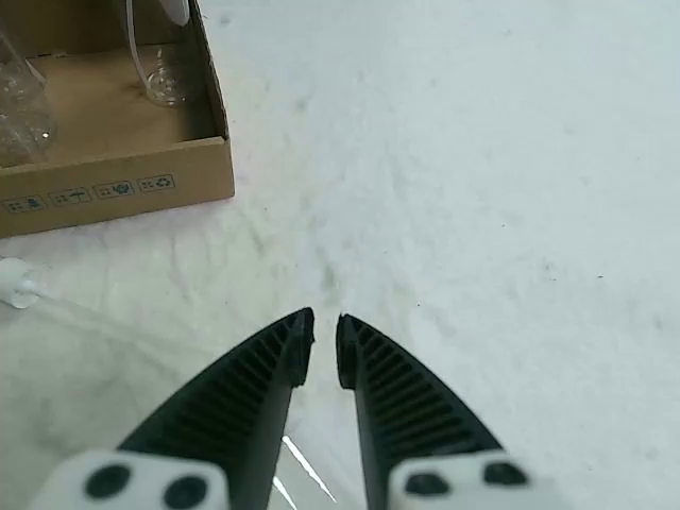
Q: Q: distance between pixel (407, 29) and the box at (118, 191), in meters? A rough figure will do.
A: 0.25m
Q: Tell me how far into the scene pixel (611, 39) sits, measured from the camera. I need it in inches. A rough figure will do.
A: 16in
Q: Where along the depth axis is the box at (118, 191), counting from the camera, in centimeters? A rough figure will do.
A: 26cm
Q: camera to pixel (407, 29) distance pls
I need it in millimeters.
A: 379mm
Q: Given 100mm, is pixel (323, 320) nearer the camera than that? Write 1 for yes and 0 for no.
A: 0
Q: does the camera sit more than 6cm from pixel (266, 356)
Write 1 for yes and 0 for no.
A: 1
